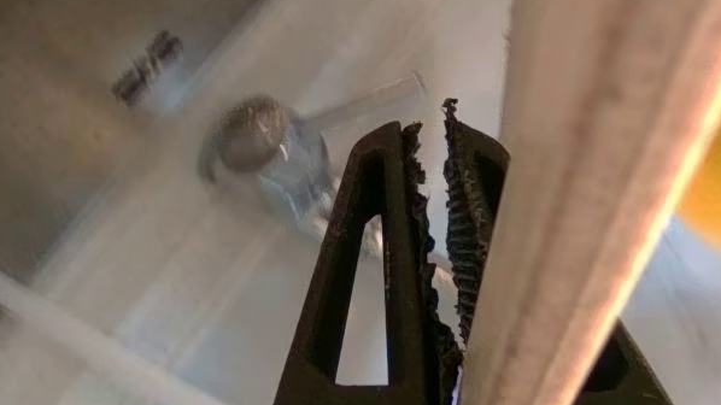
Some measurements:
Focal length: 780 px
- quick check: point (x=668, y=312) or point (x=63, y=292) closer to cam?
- Point (x=63, y=292)
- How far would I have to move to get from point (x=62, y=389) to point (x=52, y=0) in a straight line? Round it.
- 0.24 m
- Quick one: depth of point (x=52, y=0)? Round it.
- 0.47 m
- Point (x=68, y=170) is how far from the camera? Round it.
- 0.44 m
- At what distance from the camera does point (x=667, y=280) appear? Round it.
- 0.49 m
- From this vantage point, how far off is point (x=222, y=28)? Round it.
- 0.47 m
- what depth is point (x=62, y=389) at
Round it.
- 0.47 m
